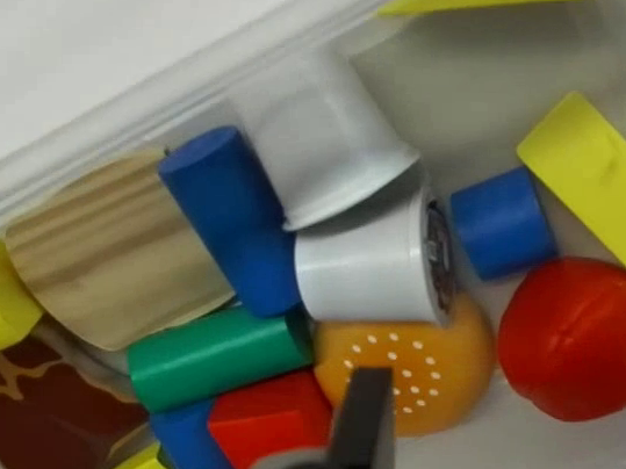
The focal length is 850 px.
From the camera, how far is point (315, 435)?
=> 306 mm
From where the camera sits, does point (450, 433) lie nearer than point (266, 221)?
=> nope
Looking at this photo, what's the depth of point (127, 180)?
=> 302 mm
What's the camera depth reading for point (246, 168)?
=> 278 mm
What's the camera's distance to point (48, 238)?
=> 311 mm
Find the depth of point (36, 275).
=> 316 mm
